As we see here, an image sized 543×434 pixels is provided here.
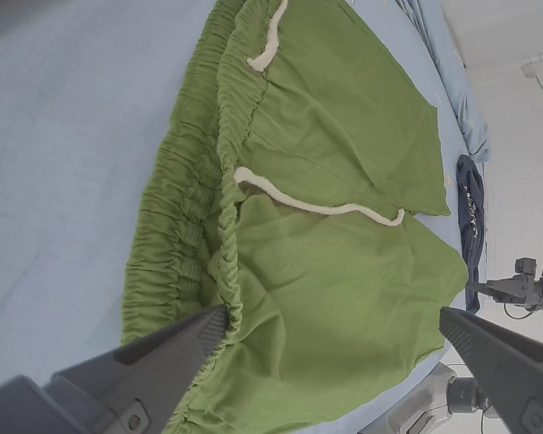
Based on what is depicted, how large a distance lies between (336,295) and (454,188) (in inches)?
20.64

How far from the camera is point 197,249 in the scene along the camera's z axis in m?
0.140

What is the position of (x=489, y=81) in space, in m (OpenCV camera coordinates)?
(1.310, -0.847, 0.824)

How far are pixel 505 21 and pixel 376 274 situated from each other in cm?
216.5

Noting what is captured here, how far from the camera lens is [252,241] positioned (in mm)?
147

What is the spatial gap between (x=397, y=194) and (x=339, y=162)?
12.5 centimetres

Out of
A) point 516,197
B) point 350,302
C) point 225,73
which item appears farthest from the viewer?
point 516,197

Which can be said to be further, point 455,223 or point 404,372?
point 455,223

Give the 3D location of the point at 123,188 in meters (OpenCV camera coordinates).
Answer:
(-0.083, -0.014, 0.119)

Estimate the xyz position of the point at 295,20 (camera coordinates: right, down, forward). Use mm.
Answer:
(13, -193, 176)

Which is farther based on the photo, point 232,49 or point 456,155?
point 456,155

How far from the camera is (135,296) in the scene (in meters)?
0.114

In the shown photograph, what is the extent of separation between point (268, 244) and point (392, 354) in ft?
0.730

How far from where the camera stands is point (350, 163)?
189mm

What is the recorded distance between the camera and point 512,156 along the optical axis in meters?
0.715

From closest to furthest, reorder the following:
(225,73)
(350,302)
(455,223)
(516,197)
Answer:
(225,73) → (350,302) → (455,223) → (516,197)

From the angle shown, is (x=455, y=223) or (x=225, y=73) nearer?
(x=225, y=73)

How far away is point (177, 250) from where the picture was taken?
5.05 inches

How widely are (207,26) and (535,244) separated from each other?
1.359 meters

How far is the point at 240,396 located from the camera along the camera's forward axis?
4.80 inches

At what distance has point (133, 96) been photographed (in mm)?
119

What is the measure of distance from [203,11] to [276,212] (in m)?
0.165

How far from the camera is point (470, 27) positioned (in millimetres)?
906
